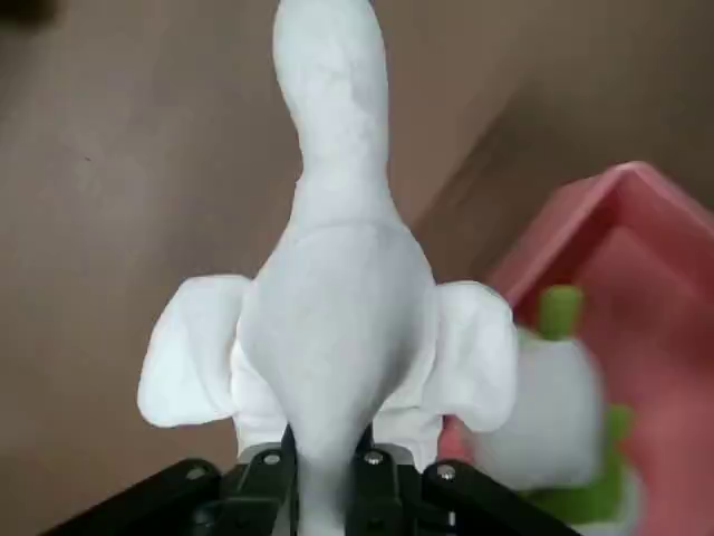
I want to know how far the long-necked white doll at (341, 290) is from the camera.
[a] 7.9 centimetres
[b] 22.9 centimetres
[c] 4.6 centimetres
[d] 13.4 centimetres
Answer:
d
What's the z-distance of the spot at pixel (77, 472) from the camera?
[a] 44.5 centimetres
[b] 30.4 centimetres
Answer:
a
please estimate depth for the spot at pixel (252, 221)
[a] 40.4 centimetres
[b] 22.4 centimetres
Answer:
a
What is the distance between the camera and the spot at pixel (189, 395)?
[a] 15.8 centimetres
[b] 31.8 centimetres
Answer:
a
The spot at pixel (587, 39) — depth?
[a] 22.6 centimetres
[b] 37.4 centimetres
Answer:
b
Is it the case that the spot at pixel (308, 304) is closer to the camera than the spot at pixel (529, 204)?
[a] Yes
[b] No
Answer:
a
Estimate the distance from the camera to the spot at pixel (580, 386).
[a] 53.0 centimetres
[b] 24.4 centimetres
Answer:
b
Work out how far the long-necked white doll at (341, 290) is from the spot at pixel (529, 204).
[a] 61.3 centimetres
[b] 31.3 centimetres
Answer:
b
